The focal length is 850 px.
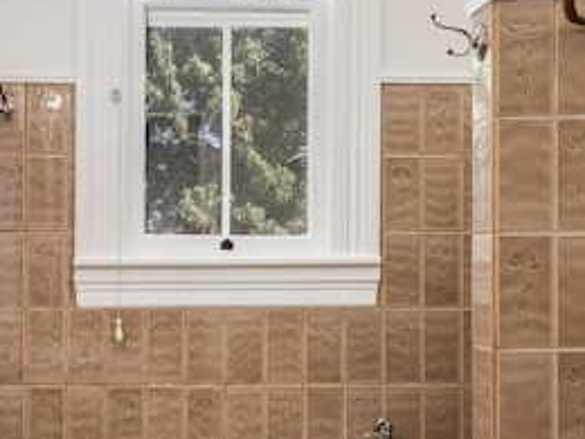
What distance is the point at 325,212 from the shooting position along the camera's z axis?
2.59 m

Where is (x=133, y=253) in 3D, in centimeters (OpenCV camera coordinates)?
(-47, 10, 249)

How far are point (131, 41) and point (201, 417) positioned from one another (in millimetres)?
1116

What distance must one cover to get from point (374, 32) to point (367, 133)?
0.97ft

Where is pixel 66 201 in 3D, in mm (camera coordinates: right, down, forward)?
(-655, -52, 2424)

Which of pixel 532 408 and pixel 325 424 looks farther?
pixel 325 424

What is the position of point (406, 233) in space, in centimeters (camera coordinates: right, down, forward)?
(33, 4, 254)

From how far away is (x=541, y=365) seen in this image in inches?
62.6

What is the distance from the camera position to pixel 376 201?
2.52 meters

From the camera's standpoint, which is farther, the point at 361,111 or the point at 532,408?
the point at 361,111

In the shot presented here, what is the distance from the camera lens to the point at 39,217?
2.41 m

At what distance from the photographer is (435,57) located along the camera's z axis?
2.59m

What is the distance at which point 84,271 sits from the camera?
2406 mm

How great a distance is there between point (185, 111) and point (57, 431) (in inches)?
40.0

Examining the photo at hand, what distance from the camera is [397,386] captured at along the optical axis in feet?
8.21

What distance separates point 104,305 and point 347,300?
70cm

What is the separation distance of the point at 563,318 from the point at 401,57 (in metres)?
1.19

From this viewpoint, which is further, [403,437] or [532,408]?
[403,437]

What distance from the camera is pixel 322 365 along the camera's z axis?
2.48m

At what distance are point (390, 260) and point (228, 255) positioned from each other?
1.56ft

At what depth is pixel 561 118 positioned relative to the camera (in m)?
1.62
